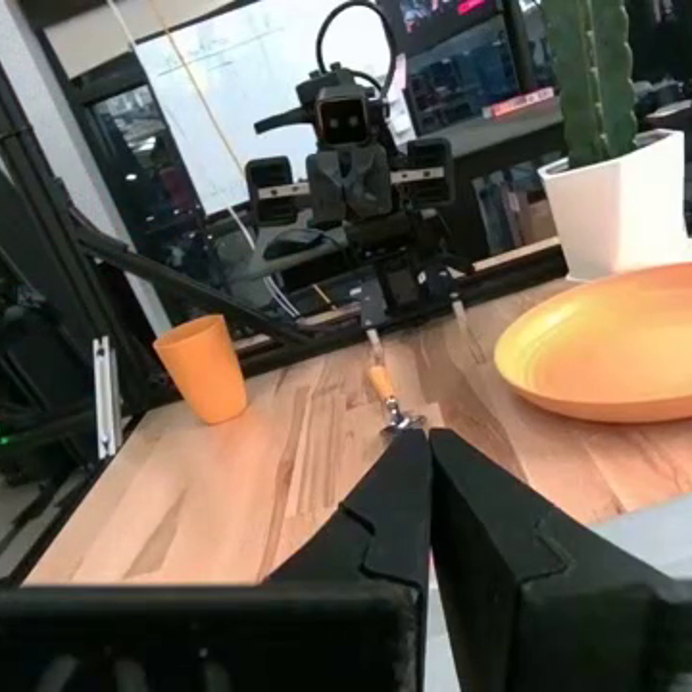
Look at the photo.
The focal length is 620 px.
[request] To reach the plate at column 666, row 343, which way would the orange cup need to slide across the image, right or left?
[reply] Right
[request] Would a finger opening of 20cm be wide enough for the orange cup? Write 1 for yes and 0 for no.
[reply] 1
